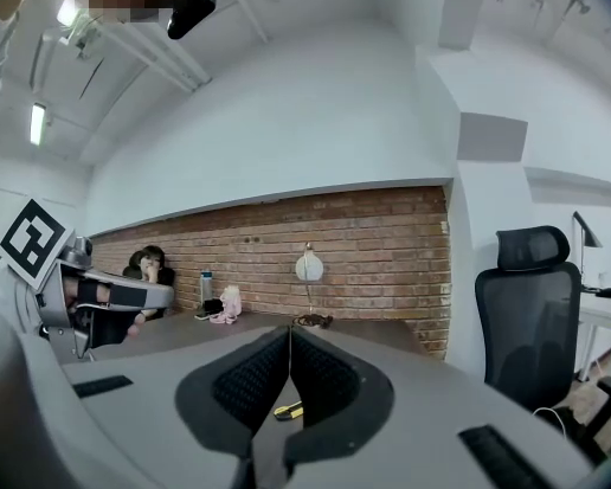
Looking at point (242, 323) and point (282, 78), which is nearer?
point (242, 323)

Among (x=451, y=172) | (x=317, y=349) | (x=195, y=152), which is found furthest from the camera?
(x=195, y=152)

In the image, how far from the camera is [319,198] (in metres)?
0.966

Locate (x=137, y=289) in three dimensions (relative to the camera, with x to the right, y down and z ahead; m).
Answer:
(-0.168, 0.048, 0.136)

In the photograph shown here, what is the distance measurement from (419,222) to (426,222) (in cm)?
3.8

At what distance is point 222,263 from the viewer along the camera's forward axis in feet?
3.616

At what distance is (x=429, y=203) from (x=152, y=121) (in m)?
2.828

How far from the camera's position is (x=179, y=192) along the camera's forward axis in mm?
1102

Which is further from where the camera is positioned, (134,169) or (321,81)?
(134,169)

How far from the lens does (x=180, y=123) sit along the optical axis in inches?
47.80

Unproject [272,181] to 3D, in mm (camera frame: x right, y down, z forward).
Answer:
(-170, -331, 894)

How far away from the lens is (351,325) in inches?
31.14

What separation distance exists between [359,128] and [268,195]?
0.596m

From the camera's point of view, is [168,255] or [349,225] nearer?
[349,225]

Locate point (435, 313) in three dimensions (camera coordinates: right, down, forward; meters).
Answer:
(0.646, 0.345, 0.761)

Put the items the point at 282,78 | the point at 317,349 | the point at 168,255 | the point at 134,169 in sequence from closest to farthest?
the point at 317,349, the point at 282,78, the point at 168,255, the point at 134,169

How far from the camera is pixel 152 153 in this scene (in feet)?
4.265

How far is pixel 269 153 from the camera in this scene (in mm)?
916

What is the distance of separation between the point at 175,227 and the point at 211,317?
2.976 ft

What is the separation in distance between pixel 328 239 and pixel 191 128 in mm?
1445

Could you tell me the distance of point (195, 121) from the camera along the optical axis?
1148 millimetres

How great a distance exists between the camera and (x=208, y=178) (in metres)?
1.026

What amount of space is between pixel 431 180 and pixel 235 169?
3.475 ft
